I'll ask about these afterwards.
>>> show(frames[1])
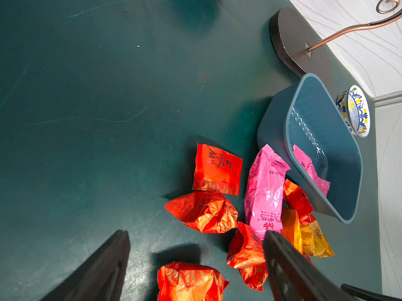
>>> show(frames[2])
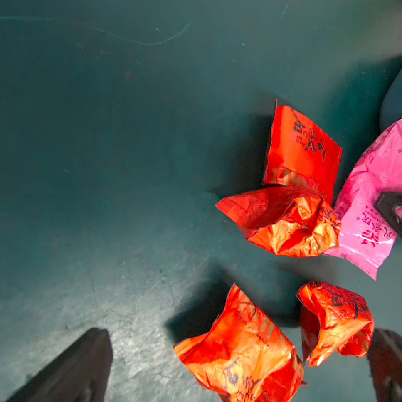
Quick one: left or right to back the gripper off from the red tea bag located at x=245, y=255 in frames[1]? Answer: left
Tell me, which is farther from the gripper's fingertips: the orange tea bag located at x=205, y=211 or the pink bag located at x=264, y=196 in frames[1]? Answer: the pink bag
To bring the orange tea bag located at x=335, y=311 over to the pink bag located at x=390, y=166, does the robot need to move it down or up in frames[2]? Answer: up
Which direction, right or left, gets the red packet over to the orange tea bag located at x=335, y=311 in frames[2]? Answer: right
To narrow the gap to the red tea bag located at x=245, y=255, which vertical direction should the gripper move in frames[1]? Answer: down
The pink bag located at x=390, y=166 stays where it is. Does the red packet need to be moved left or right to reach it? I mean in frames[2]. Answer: right
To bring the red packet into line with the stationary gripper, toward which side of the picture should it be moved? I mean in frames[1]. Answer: left
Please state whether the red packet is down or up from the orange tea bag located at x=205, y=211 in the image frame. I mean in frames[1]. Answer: up
